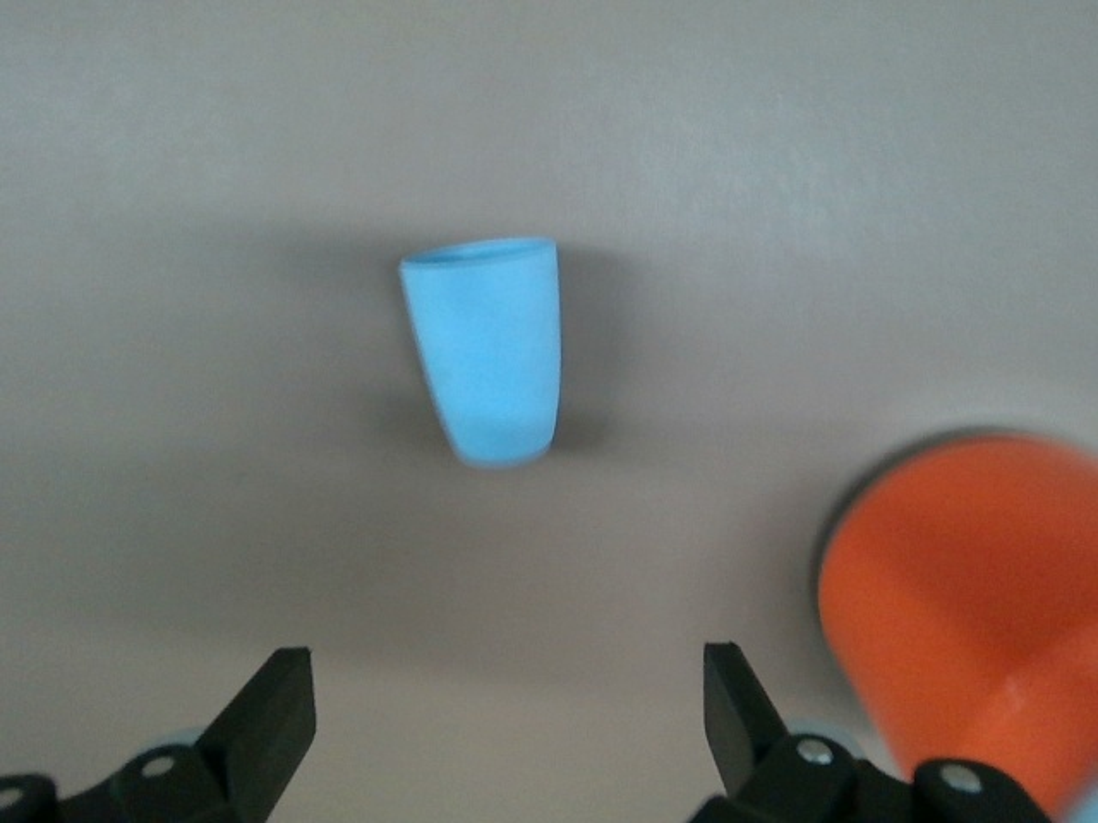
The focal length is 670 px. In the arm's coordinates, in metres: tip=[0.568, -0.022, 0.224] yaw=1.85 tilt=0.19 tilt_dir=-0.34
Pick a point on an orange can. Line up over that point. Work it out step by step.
Orange can: at (958, 566)
Where the gripper would land: (573, 414)
Offset right in the picture: about 0.172 m
Offset up in the picture: about -0.037 m
Picture right, in the arm's axes = (cos(yaw), sin(yaw)) = (cos(1.85), sin(1.85)) = (-0.276, 0.961)
Picture up, in the arm's axes = (-sin(yaw), cos(yaw)) = (-0.961, -0.276)
Move = offset right * picture right + offset up * picture up = 0.172 * (-0.276, 0.961) + (-0.037) * (-0.961, -0.276) = (-0.012, 0.176) m
Target = tip + move = (0.568, -0.022) + (-0.012, 0.176) = (0.556, 0.154) m
Length of the move = sqrt((-0.012)^2 + 0.176^2) = 0.176 m
Lined up before moving (within 0.02 m)? 0.176 >= 0.02, so no
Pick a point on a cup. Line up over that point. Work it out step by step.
Cup: at (482, 300)
Where the gripper would land: (573, 414)
Offset right in the picture: about -0.036 m
Offset up in the picture: about 0.072 m
Picture right, in the arm's axes = (cos(yaw), sin(yaw)) = (cos(1.85), sin(1.85)) = (-0.276, 0.961)
Picture up, in the arm's axes = (-sin(yaw), cos(yaw)) = (-0.961, -0.276)
Move = offset right * picture right + offset up * picture up = -0.036 * (-0.276, 0.961) + 0.072 * (-0.961, -0.276) = (-0.059, -0.054) m
Target = tip + move = (0.568, -0.022) + (-0.059, -0.054) = (0.509, -0.076) m
Length of the move = sqrt((-0.059)^2 + (-0.054)^2) = 0.080 m
Lined up before moving (within 0.02 m)? 0.080 >= 0.02, so no
